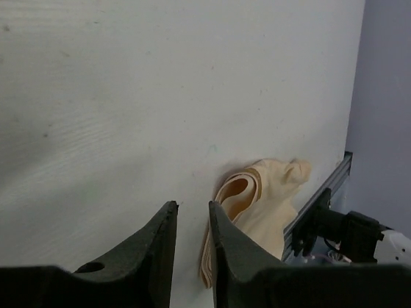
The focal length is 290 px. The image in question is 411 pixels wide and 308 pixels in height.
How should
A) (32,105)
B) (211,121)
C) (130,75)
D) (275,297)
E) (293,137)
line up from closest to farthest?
(275,297)
(32,105)
(130,75)
(211,121)
(293,137)

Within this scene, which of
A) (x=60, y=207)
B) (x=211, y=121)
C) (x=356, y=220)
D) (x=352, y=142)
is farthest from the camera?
(x=352, y=142)

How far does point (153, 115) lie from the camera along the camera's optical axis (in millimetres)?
231

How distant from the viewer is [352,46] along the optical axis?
626 millimetres

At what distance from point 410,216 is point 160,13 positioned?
0.863 metres

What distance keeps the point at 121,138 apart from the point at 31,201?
0.071 m

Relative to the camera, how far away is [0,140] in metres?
0.152

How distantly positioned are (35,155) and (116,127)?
57 mm

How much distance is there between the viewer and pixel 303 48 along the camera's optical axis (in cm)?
42.6

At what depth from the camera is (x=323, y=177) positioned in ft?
2.169

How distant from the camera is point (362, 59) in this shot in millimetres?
713

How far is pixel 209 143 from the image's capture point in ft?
0.965

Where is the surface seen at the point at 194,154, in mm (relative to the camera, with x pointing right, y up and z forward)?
(-11, 0, 280)

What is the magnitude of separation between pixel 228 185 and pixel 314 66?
0.922 ft

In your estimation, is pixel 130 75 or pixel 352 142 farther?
pixel 352 142

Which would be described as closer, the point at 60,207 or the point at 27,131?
the point at 27,131

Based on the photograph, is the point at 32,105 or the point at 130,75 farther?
the point at 130,75

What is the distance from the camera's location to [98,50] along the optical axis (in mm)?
183

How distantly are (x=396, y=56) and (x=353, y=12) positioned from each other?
0.182 m

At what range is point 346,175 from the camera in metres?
0.824

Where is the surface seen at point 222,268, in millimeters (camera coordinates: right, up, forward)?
(4, -27, 67)

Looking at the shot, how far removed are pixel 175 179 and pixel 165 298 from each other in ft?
0.596

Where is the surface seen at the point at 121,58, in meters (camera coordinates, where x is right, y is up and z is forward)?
(-0.058, 0.066, 0.197)
